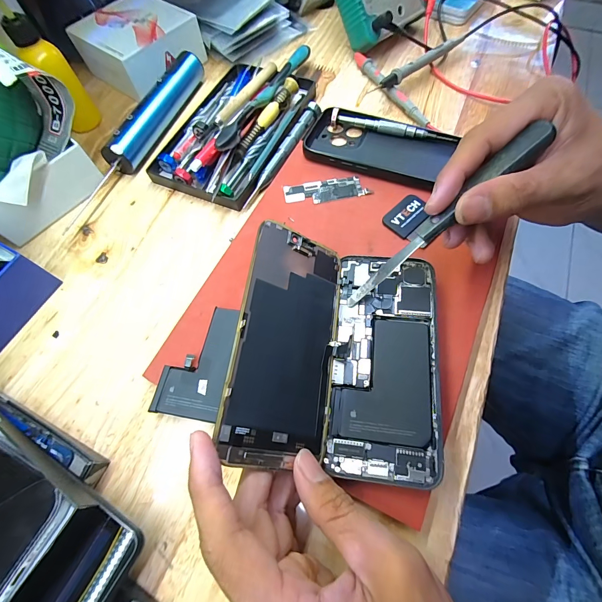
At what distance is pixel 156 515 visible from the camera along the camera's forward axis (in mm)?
188

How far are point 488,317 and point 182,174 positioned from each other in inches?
10.83

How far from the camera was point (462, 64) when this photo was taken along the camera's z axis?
0.355 metres

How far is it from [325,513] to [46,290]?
263mm

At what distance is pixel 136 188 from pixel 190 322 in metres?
0.159

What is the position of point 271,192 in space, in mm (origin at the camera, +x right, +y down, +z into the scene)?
(-26, -95, 278)

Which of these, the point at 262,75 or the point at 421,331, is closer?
the point at 421,331

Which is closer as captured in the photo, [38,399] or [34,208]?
[38,399]

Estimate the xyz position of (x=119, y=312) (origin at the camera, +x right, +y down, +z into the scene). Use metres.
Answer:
(-0.141, 0.009, 0.246)

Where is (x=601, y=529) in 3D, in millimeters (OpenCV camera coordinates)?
(265, 202, 280)

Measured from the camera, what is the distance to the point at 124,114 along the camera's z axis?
350 millimetres

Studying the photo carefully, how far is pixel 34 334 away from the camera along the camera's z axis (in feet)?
0.796

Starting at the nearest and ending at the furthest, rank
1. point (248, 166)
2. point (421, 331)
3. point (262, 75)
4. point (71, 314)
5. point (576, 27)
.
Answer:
point (421, 331)
point (71, 314)
point (248, 166)
point (262, 75)
point (576, 27)

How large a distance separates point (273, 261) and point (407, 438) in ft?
0.431

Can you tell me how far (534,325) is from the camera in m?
0.345

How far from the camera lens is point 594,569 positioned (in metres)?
0.277

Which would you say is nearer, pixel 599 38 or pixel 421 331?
pixel 421 331

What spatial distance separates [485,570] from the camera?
10.53 inches

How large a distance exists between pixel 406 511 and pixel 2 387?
0.282 meters

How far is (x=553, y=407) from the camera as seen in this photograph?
1.142 feet

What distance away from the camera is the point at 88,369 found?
0.751 feet

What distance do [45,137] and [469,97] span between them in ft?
1.337

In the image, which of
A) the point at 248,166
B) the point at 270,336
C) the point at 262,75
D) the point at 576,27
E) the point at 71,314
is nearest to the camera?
the point at 270,336
